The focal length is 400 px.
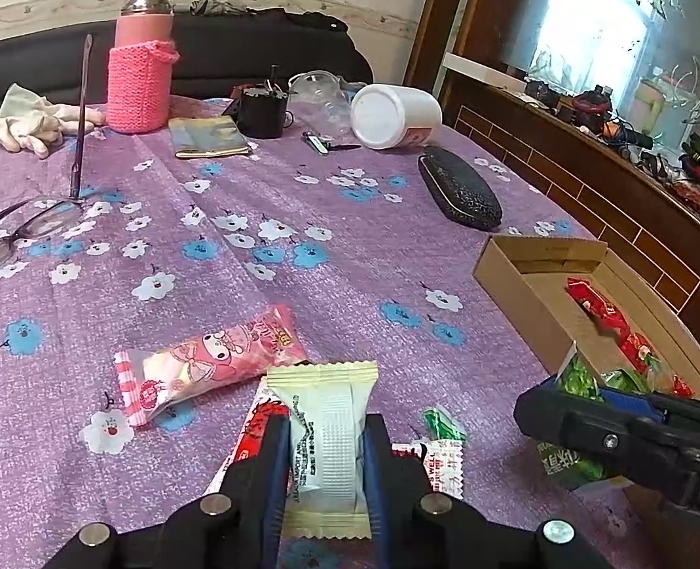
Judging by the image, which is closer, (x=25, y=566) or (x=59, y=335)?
(x=25, y=566)

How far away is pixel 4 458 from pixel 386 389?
0.195 m

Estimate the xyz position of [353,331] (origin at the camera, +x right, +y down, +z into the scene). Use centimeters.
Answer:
(0.2, 2.7, 23.2)

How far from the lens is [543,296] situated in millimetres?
326

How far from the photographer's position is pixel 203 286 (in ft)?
0.759

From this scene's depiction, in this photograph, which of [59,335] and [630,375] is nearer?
[59,335]

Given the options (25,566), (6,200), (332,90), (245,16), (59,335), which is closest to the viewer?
(25,566)

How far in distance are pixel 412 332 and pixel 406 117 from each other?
1.049ft

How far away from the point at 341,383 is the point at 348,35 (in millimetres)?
1673

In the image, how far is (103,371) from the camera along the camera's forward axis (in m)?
0.168

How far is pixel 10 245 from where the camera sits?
0.704 ft

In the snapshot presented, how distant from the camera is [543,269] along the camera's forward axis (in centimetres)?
35.6

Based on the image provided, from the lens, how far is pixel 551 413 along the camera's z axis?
12.4cm

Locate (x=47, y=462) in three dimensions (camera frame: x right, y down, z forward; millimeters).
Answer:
(-129, 74, 124)

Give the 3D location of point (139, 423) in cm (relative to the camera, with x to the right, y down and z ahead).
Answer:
(-9.2, 6.0, 15.1)

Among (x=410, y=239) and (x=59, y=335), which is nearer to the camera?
(x=59, y=335)

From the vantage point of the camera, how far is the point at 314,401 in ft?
0.377

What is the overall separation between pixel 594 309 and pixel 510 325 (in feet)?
0.343

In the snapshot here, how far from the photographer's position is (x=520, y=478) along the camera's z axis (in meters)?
0.179

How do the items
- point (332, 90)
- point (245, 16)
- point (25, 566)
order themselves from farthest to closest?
point (245, 16)
point (332, 90)
point (25, 566)

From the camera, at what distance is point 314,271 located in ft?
0.862

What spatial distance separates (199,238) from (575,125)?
3.701 ft

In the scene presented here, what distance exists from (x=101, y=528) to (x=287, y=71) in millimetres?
1521
